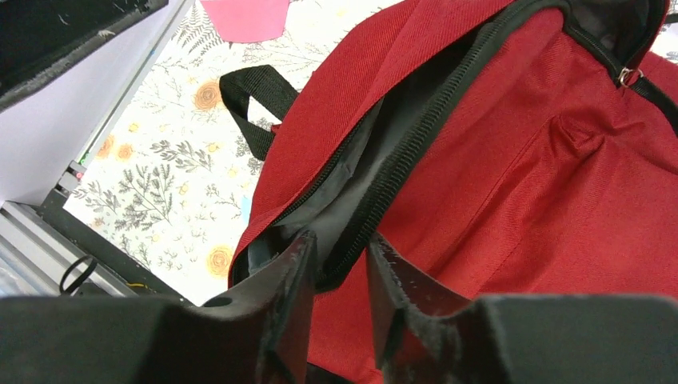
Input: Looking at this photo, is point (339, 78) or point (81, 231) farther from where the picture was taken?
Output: point (81, 231)
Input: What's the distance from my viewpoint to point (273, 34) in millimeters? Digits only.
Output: 447
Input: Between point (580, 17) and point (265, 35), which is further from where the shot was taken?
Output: point (265, 35)
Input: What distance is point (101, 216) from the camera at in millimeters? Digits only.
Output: 447
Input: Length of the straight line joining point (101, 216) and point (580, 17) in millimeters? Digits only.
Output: 538
